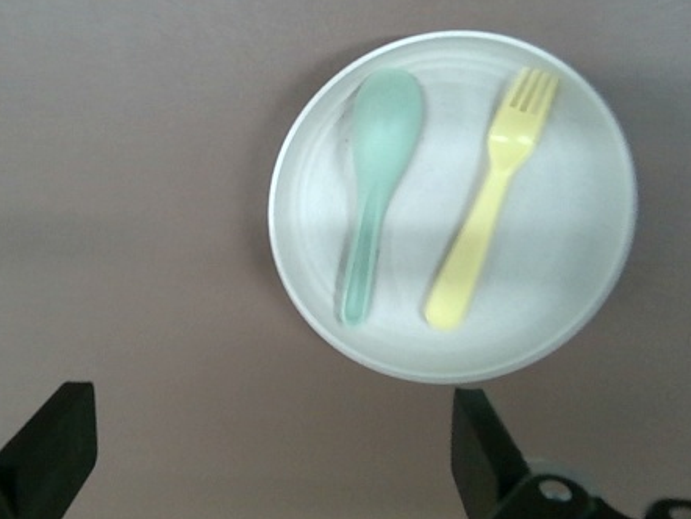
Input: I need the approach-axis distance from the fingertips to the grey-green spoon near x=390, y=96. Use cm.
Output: 17.2
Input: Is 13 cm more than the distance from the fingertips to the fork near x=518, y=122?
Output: No.
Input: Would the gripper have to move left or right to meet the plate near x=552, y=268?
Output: right
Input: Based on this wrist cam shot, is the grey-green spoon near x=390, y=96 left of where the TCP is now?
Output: No.
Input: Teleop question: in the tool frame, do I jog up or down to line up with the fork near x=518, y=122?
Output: up
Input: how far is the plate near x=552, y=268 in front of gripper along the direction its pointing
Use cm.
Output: 19.6
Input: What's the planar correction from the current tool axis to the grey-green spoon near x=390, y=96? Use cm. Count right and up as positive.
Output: [5.2, 10.0]
